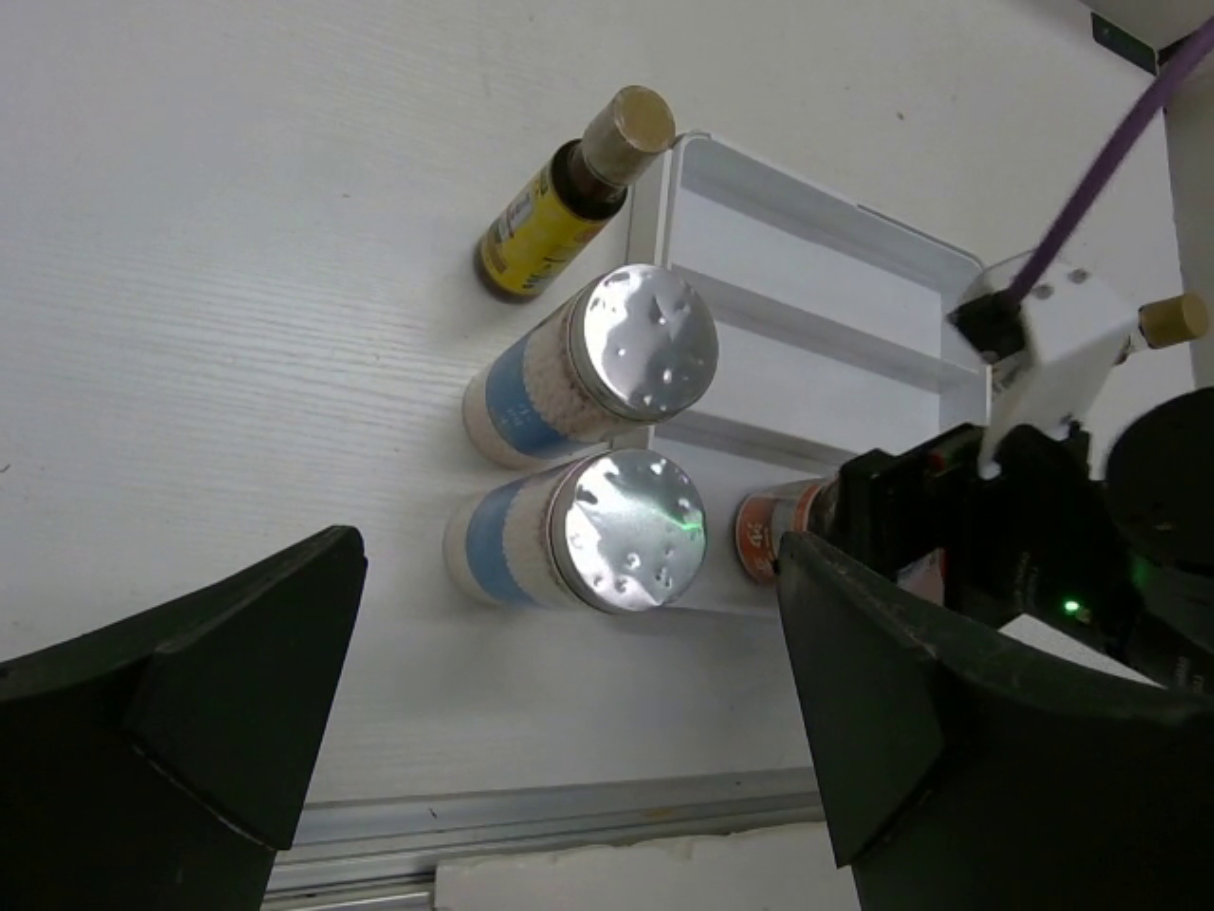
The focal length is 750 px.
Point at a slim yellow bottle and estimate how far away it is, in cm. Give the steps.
Pixel: (575, 194)
Edge pixels: (545, 166), (606, 222)
Span in pixels = sqrt((606 - 545)^2 + (222 - 166)^2) = 83 px
Physical span: about 3.5 cm
Distance = focal length * physical span / span in pixels = 750 * 3.5 / 83 = 31.6 cm
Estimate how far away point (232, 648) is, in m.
0.099
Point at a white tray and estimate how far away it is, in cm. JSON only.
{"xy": [827, 295], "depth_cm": 50.7}
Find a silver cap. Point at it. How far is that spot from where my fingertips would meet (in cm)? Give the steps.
Where the fingertips would meet: at (565, 546), depth: about 14.9 cm
Silver cap: at (630, 541), depth: about 25.3 cm
Forward = object depth - fingertip depth = 25.3 - 14.9 = 10.4 cm
Right of the fingertips: about 1.8 cm
Down from the fingertips: about 1.0 cm
Total distance = sqrt(forward^2 + right^2 + down^2) = sqrt(10.4^2 + 1.8^2 + 1.0^2) = 10.6 cm
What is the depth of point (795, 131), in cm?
52.6
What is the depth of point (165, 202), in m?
0.341
